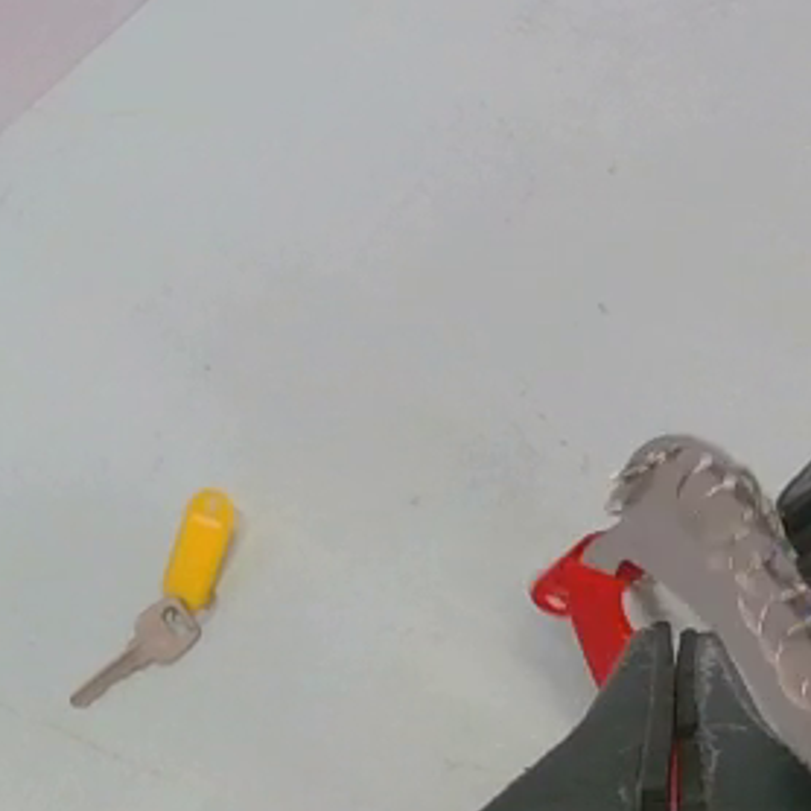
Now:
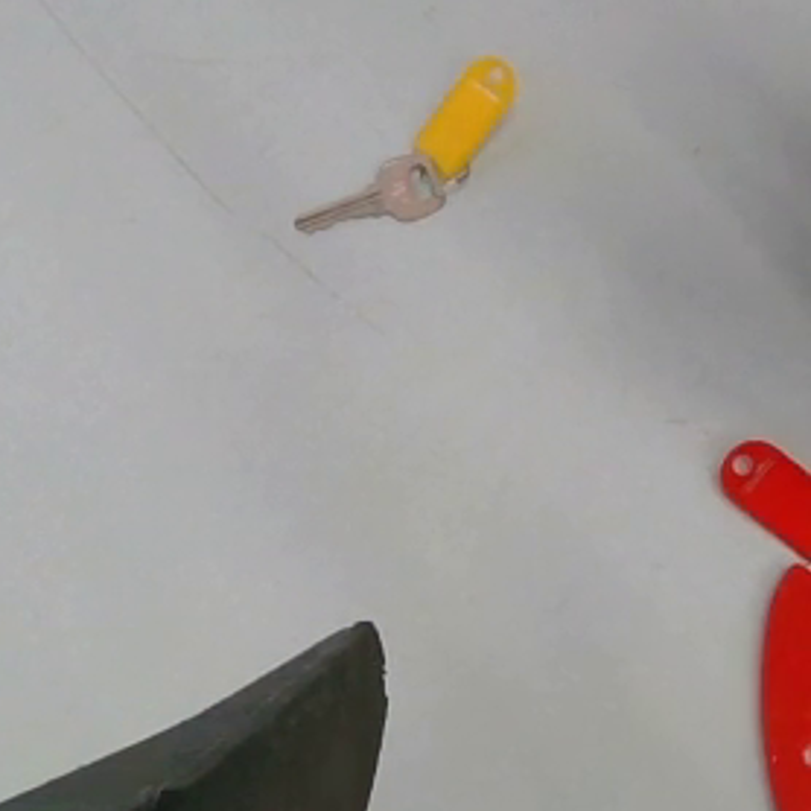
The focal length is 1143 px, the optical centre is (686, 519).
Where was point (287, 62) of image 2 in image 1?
[43, 554]
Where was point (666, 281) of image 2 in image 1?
[412, 634]
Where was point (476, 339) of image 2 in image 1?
[251, 754]
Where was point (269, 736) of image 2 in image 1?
on the gripper
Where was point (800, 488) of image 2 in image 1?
hidden
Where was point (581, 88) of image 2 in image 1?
[303, 483]
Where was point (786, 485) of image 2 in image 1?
hidden
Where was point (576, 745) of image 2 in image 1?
out of view
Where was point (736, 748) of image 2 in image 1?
out of view
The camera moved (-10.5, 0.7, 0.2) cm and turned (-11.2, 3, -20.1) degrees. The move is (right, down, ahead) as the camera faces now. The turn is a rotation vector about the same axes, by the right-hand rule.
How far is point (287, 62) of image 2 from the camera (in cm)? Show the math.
In image 1: (43, 554)
Lens distortion: small
Without the rotation = (43, 554) rotated by (11.2, -3, 20.1) degrees = (9, 80)
Disparity in x = 9 - 287 = -278 px
Pixels from centre = 9 - 686 = -677 px
Depth = (focal length × move right - pixels from centre × move ahead) / disparity = (1143 × (-10.5) - (-677) × 0.2) / (-278) = (-12001.5 - (-135.4)) / (-278) = -11866.1 / (-278) = 42.7 cm
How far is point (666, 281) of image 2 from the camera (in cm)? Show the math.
In image 1: (412, 634)
Lens distortion: small
Without the rotation = (412, 634) rotated by (11.2, -3, 20.1) degrees = (362, 300)
Disparity in x = 362 - 666 = -304 px
Pixels from centre = 362 - 686 = -324 px
Depth = (focal length × move right - pixels from centre × move ahead) / disparity = (1143 × (-10.5) - (-324) × 0.2) / (-304) = (-12001.5 - (-64.8)) / (-304) = -11936.7 / (-304) = 39.3 cm
